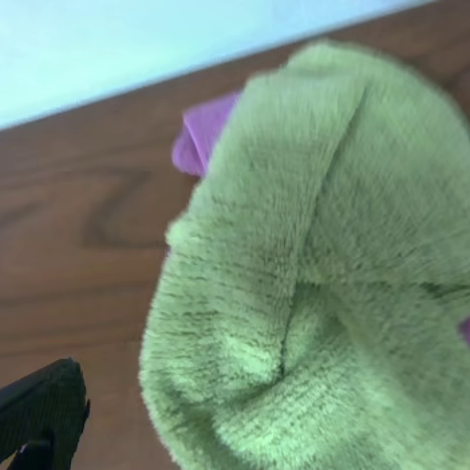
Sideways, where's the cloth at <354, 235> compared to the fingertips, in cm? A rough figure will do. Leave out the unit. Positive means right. +2
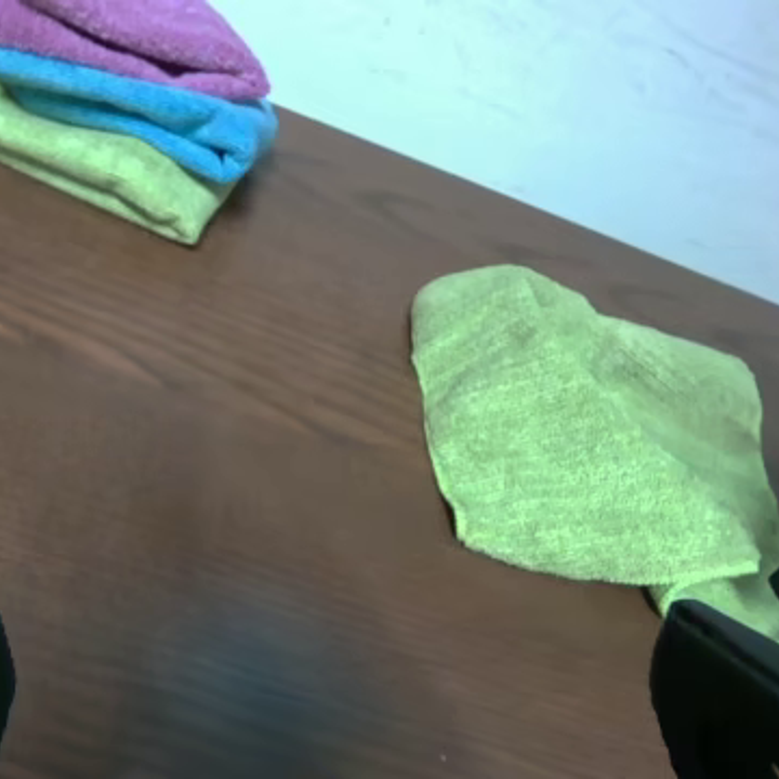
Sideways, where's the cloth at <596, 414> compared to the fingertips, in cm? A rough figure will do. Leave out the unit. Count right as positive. +13
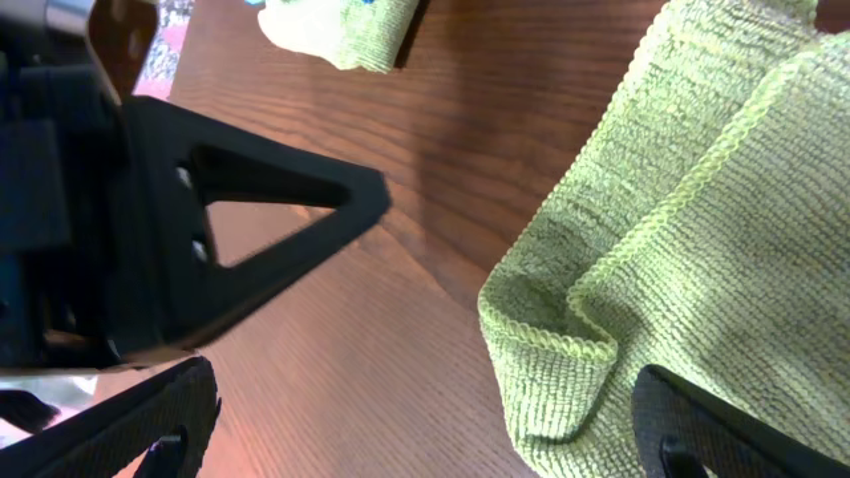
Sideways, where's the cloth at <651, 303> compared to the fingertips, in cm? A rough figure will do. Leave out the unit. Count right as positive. +6
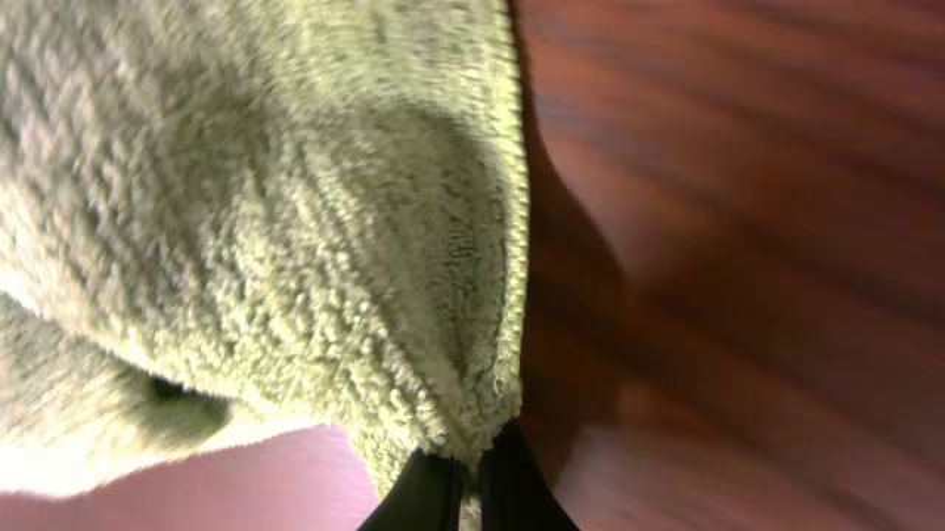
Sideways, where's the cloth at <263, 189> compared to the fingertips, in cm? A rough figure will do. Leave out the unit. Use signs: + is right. -4
